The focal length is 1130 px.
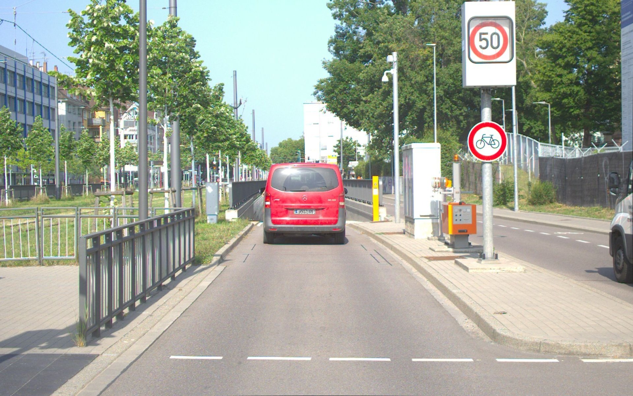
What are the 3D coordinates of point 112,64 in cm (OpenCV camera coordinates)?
(-378, -241, 2112)

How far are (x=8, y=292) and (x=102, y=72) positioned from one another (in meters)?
7.74

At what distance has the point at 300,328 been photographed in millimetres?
11347

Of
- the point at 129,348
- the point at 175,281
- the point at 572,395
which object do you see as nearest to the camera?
the point at 572,395

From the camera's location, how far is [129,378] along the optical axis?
841cm

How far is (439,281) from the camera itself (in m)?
16.3

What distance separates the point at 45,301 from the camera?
13.4m

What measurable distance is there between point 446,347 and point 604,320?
187 centimetres

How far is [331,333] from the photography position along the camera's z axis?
36.1 feet

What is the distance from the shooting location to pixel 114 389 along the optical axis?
26.2ft

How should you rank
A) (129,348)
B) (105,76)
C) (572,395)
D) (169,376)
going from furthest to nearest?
(105,76) → (129,348) → (169,376) → (572,395)

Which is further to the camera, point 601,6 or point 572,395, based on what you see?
point 601,6

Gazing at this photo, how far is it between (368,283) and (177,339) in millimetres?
6024

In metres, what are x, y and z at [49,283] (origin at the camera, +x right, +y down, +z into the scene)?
(-3.60, 1.21, 15.38)

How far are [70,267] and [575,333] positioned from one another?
32.9ft

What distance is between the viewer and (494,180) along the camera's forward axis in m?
65.6

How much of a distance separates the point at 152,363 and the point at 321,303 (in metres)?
4.63

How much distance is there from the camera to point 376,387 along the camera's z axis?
26.6ft

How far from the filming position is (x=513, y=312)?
11.8 m

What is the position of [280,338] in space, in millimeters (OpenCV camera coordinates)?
(-317, 1342, 10596)

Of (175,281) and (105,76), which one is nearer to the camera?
(175,281)

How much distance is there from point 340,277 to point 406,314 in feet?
14.8

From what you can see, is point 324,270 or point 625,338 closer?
point 625,338
